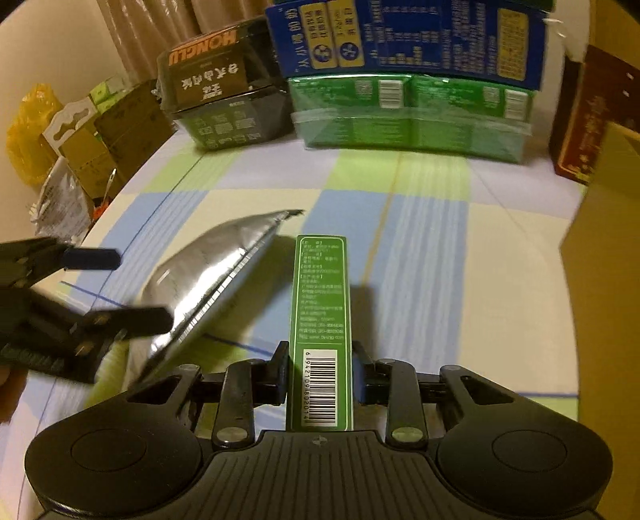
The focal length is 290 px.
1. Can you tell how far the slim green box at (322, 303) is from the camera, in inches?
In camera coordinates, the slim green box at (322, 303) has a depth of 5.0in.
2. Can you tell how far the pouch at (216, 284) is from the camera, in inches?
In camera coordinates, the pouch at (216, 284) has a depth of 7.4in.
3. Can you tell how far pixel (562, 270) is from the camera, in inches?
In camera coordinates, pixel (562, 270) has a depth of 7.4in.
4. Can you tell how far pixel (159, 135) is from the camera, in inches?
In camera coordinates, pixel (159, 135) has a depth of 40.9in.
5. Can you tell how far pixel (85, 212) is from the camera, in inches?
In camera coordinates, pixel (85, 212) has a depth of 31.9in.
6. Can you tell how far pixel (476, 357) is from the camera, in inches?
In camera coordinates, pixel (476, 357) has a depth of 6.8in.
